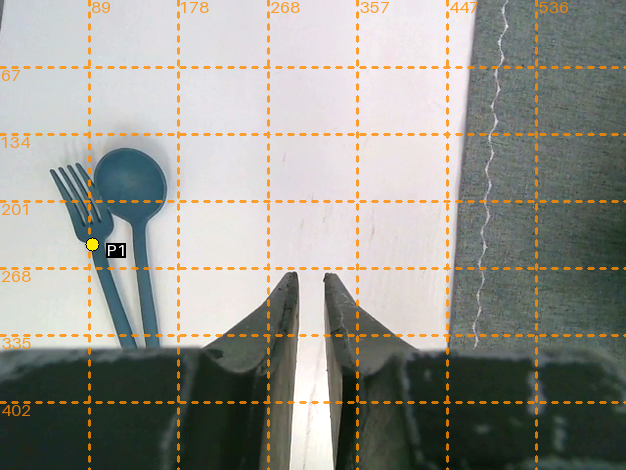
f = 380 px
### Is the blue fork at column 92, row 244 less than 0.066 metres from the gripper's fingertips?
no

